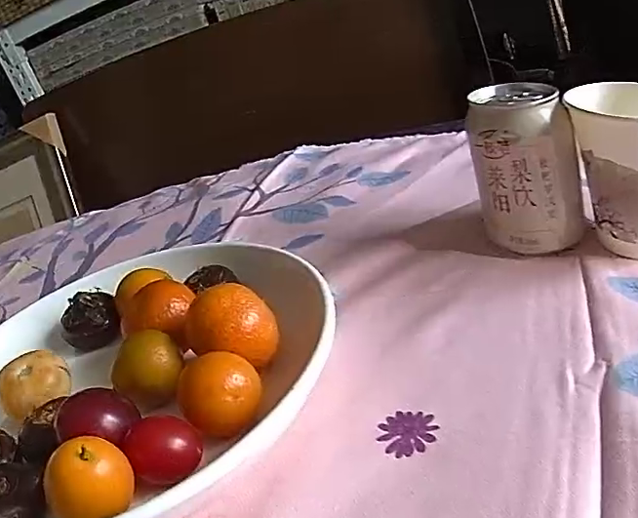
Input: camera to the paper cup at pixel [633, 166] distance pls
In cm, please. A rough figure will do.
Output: 28
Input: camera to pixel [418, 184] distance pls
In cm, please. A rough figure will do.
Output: 47
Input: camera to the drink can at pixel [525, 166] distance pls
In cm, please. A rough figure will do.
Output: 32
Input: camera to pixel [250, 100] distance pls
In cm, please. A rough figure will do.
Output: 115
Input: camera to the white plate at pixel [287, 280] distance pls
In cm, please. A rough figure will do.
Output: 33
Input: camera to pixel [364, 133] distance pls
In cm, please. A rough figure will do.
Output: 115
